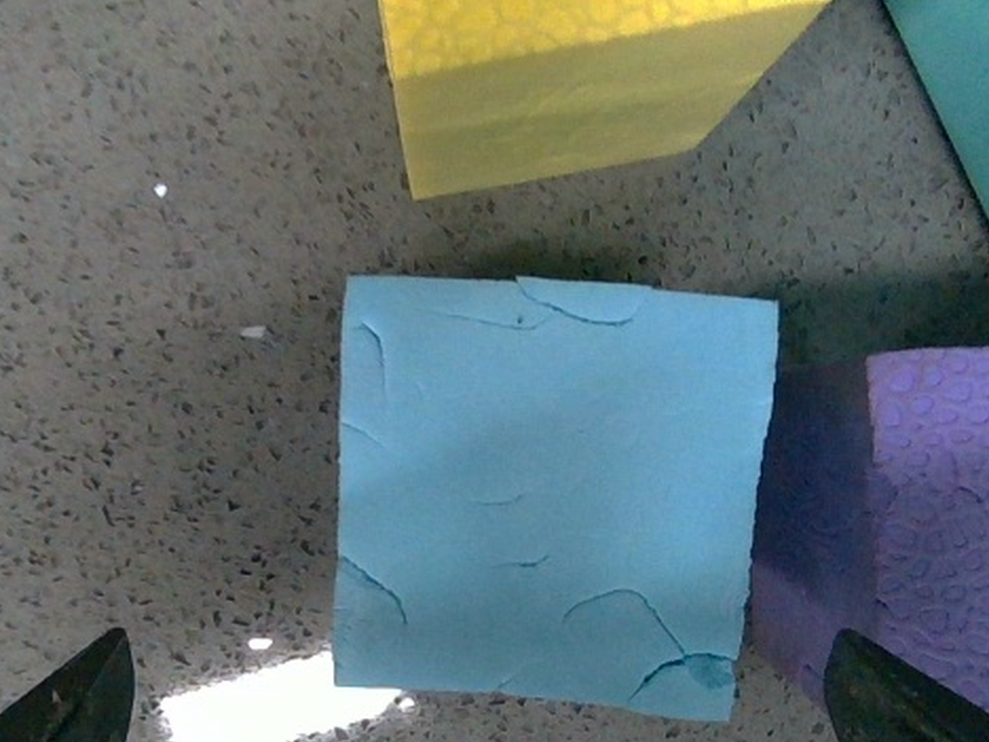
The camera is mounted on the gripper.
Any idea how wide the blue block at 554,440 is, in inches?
I'd put it at 2.2 in.
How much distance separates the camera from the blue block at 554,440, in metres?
It's roughly 0.116 m from the lens.
